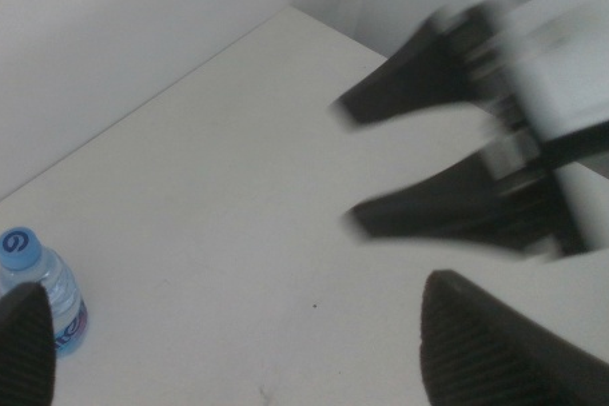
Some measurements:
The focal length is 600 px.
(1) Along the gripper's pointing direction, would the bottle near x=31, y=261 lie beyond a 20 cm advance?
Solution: yes
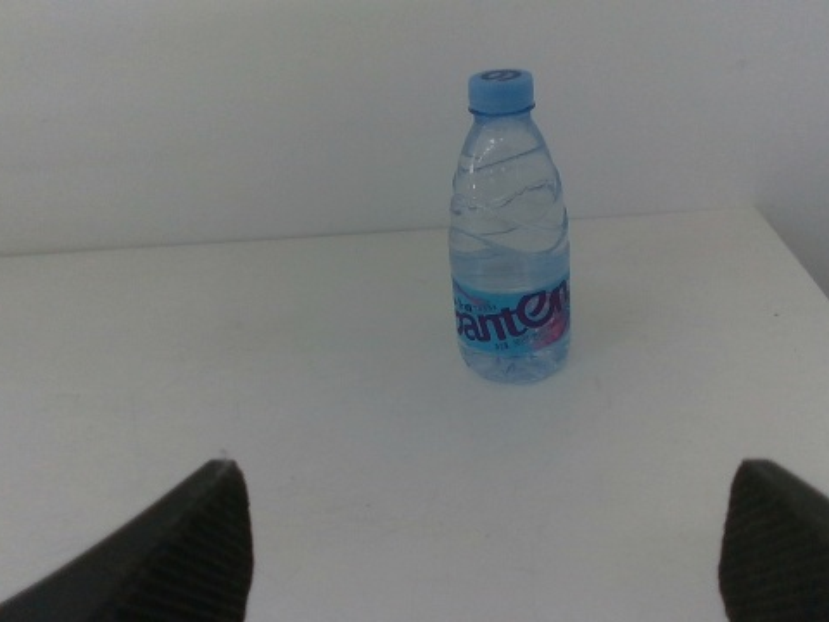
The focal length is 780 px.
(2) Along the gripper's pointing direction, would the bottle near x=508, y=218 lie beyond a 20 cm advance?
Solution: yes
